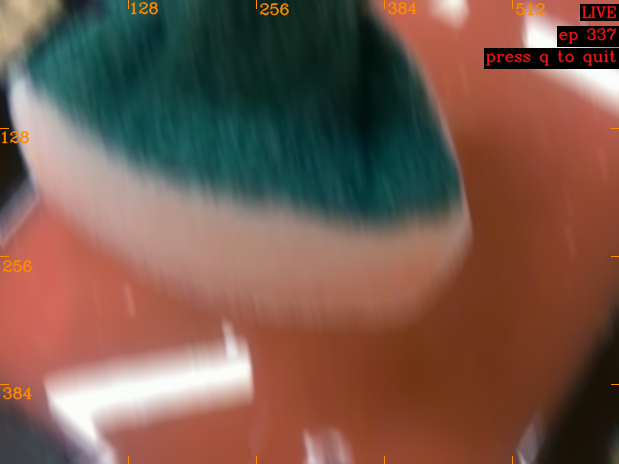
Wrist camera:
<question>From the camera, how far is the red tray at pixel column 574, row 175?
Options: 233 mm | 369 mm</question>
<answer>233 mm</answer>
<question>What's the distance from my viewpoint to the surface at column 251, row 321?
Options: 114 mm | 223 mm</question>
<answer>223 mm</answer>
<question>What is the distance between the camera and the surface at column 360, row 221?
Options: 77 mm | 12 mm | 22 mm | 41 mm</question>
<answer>77 mm</answer>
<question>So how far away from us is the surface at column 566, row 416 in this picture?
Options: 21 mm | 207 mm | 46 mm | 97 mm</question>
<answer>207 mm</answer>
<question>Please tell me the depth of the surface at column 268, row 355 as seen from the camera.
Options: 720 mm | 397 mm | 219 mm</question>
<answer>219 mm</answer>
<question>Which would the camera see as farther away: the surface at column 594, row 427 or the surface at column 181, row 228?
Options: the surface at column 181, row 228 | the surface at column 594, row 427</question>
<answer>the surface at column 594, row 427</answer>
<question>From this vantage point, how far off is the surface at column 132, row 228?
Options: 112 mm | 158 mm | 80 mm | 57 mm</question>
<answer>80 mm</answer>
